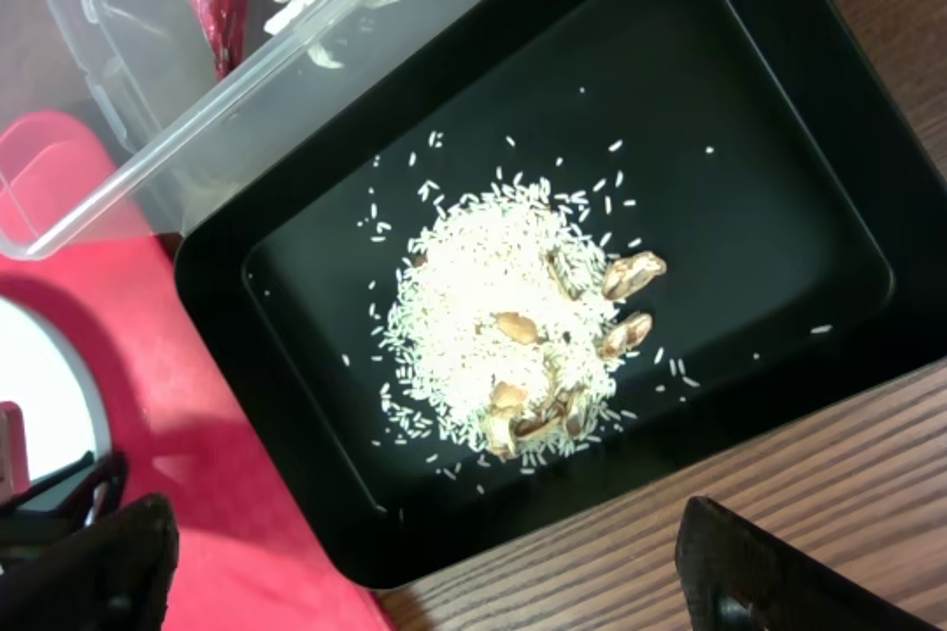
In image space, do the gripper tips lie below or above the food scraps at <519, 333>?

below

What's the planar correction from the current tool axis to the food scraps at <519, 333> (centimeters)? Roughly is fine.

right: 4 cm, down: 4 cm

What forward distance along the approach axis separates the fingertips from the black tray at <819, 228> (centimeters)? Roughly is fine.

14 cm

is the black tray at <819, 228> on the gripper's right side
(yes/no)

yes

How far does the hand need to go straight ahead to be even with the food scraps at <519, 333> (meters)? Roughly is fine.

0.15 m

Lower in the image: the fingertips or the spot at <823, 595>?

the spot at <823, 595>

